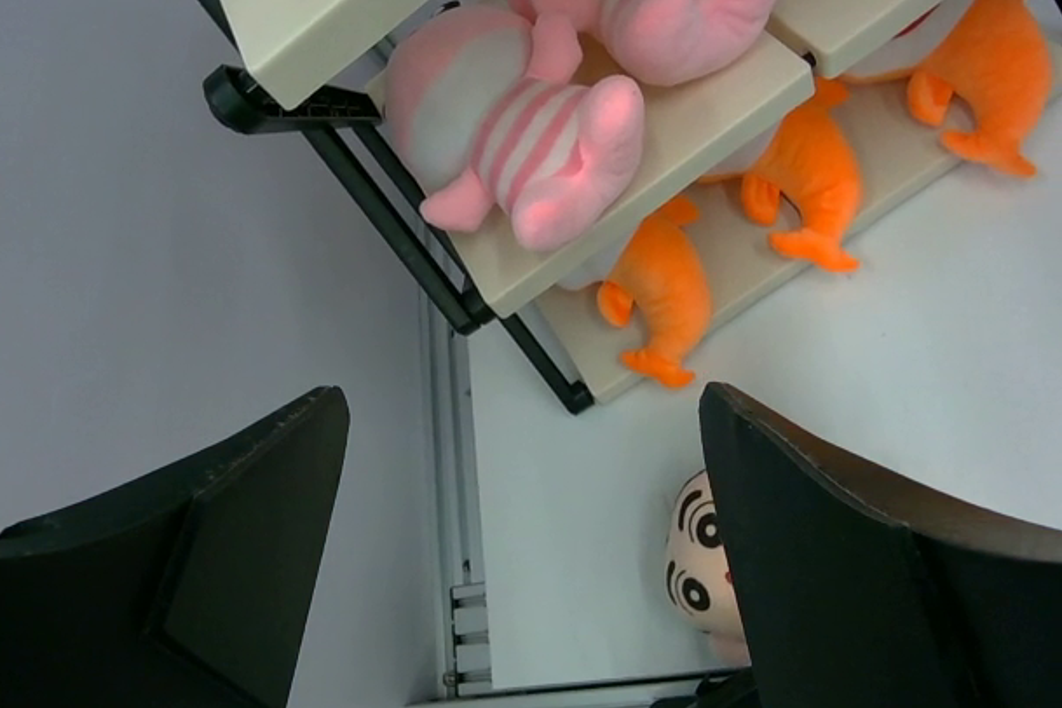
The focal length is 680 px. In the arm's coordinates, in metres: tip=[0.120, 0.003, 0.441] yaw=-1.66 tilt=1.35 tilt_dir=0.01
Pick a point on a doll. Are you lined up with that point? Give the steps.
Doll: at (490, 121)
Spot straight below the gripper: (766, 574)
Offset right in the picture ≈ -0.079 m
Offset up in the picture ≈ 0.216 m
Picture right, in the arm's axes = (cos(yaw), sin(yaw)) = (cos(-1.66), sin(-1.66)) = (-0.089, -0.996)
Picture up, in the arm's axes = (-sin(yaw), cos(yaw)) = (0.996, -0.089)
Move = offset right × picture right + offset up × picture up = -0.079 × (-0.089, -0.996) + 0.216 × (0.996, -0.089) = (0.222, 0.059) m
New position = tip + move = (0.120, 0.003) + (0.222, 0.059) = (0.342, 0.062) m
Length of the move = √(0.222² + 0.059²) = 0.230 m
Lined up (within 0.02 m)? 0.230 ≥ 0.02, so no
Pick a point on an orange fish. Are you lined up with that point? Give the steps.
Orange fish: at (656, 274)
Spot straight below the gripper: (766, 574)
Offset right in the picture ≈ -0.039 m
Offset up in the picture ≈ 0.213 m
Picture right, in the arm's axes = (cos(yaw), sin(yaw)) = (cos(-1.66), sin(-1.66)) = (-0.089, -0.996)
Picture up, in the arm's axes = (-sin(yaw), cos(yaw)) = (0.996, -0.089)
Move = offset right × picture right + offset up × picture up = -0.039 × (-0.089, -0.996) + 0.213 × (0.996, -0.089) = (0.216, 0.020) m
New position = tip + move = (0.120, 0.003) + (0.216, 0.020) = (0.336, 0.023) m
Length of the move = √(0.216² + 0.020²) = 0.217 m
Lined up (within 0.02 m)? 0.217 ≥ 0.02, so no
